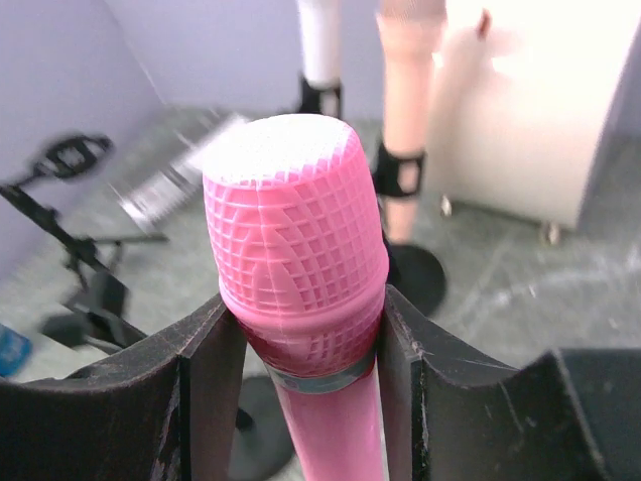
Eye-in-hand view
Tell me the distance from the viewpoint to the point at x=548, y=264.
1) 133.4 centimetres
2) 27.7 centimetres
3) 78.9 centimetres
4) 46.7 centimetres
4)
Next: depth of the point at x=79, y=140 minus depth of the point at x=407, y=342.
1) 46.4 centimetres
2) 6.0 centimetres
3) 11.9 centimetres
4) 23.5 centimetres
1)
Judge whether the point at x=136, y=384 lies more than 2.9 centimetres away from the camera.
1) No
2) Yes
2)
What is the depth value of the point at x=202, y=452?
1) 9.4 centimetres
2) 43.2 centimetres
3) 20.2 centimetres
1)
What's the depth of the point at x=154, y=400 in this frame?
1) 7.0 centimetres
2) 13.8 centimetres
1)
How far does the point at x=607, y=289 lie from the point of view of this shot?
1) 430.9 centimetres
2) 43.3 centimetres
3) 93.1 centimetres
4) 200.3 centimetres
2)
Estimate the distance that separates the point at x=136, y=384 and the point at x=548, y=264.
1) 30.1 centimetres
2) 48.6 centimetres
2)
